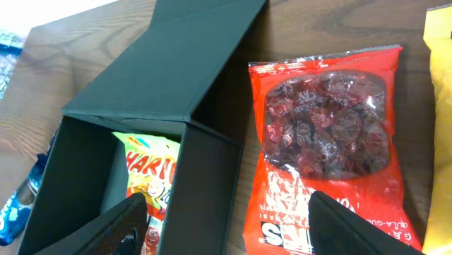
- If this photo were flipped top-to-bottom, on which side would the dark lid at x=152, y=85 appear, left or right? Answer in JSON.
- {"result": "left"}
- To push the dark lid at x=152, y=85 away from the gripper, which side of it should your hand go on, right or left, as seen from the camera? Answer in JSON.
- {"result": "right"}
